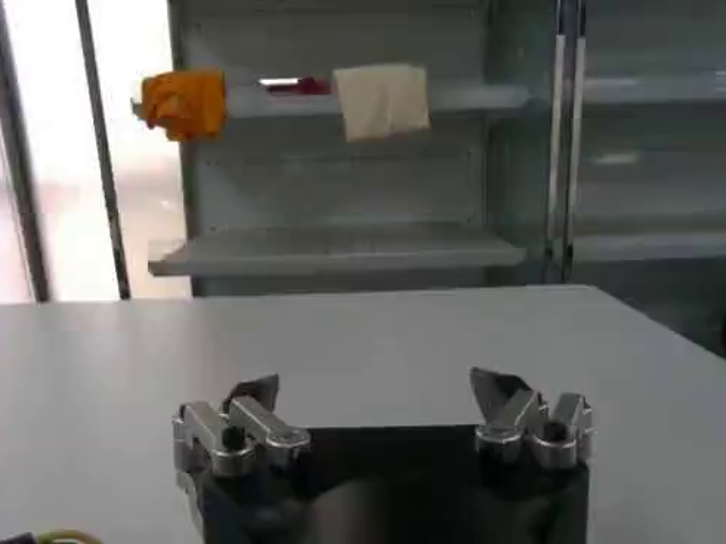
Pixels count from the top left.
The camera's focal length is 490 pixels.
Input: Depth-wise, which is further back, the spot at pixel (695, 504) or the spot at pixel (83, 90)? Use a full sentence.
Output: Of the two, the spot at pixel (695, 504) and the spot at pixel (83, 90), the farther is the spot at pixel (83, 90).
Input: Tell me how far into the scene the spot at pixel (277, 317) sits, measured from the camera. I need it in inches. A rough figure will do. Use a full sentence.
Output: The spot at pixel (277, 317) has a depth from the camera of 21 inches.
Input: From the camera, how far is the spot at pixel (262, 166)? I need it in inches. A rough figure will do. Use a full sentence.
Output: The depth of the spot at pixel (262, 166) is 58 inches.
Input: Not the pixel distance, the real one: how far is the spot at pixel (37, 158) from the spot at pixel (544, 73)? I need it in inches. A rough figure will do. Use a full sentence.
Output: Going straight from the spot at pixel (37, 158) to the spot at pixel (544, 73) covers 66 inches.
